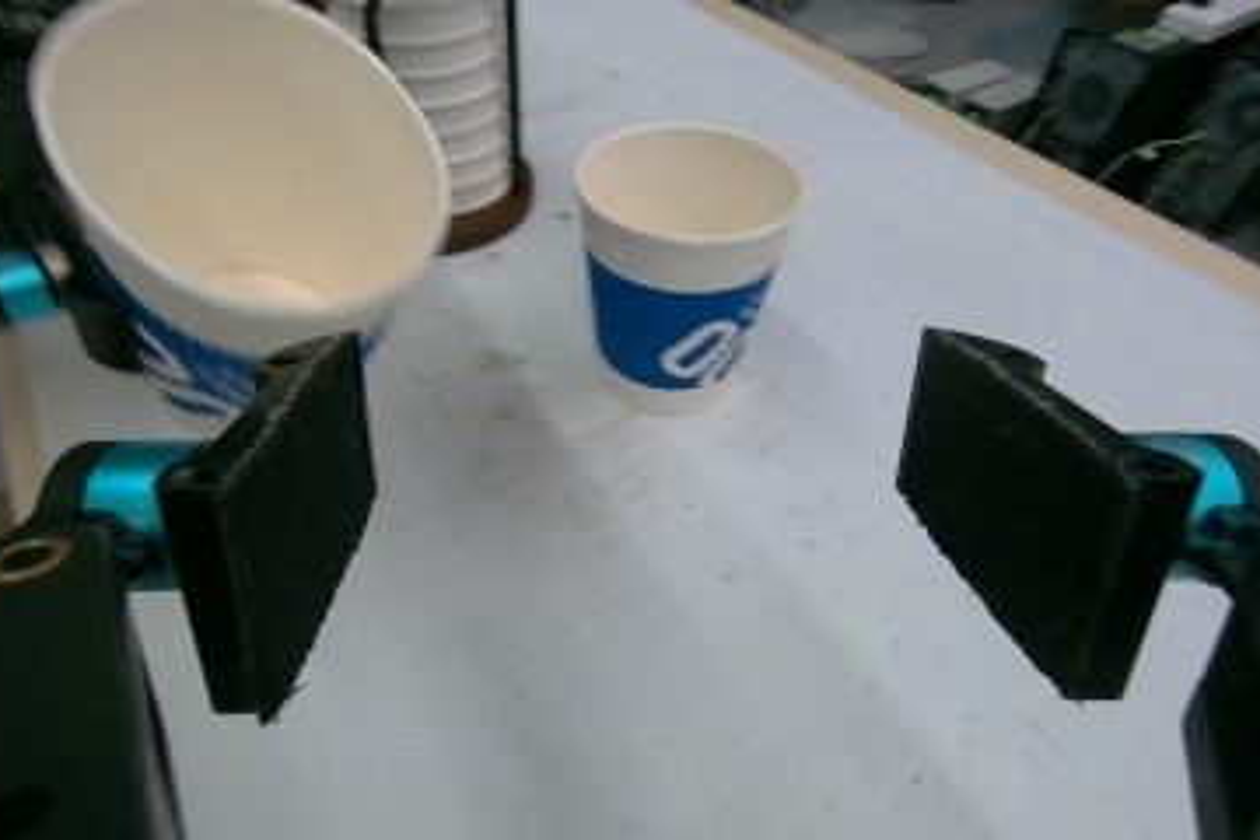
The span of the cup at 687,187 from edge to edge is 6 cm.
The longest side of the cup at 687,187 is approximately 11 cm.
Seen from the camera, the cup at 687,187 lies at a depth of 30 cm.
